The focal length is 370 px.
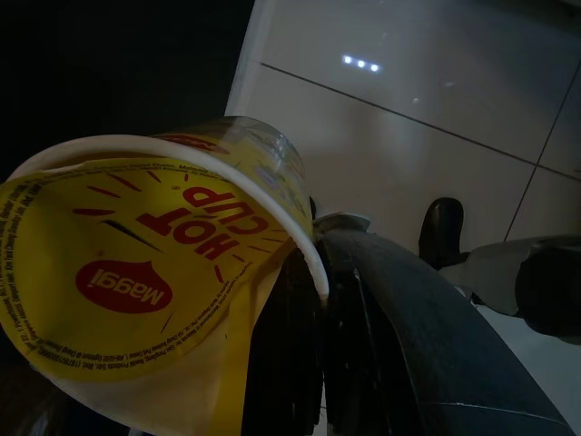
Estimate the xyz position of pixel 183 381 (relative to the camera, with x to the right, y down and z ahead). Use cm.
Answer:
(-3.6, 5.5, 12.2)

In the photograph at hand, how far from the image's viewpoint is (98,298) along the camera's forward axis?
111mm

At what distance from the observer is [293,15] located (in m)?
0.650

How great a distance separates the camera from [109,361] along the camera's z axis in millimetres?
112

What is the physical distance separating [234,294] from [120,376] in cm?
4.2

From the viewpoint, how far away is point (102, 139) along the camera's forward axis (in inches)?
2.62

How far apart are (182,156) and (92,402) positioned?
83 mm

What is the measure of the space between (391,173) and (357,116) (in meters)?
0.126

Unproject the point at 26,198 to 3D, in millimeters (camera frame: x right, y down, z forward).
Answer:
(-58, -4, 80)

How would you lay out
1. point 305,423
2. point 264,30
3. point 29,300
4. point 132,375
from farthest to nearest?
point 264,30 → point 132,375 → point 29,300 → point 305,423

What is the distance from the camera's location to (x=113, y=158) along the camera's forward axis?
0.069m

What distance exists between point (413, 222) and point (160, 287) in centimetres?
66.1

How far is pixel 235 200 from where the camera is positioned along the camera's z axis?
0.119 m

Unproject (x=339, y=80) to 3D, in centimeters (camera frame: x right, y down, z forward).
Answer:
(8.2, -24.7, 67.0)

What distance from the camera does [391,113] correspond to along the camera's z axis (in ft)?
2.246

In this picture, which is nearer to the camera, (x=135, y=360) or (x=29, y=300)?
(x=29, y=300)

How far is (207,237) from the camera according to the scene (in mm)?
129

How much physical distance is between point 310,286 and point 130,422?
7.6 centimetres

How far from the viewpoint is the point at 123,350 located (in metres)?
0.116

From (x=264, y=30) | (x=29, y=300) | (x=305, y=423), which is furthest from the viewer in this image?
(x=264, y=30)

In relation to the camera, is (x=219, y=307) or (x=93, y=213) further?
(x=219, y=307)

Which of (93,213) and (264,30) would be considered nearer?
(93,213)

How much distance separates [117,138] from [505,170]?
2.608 feet
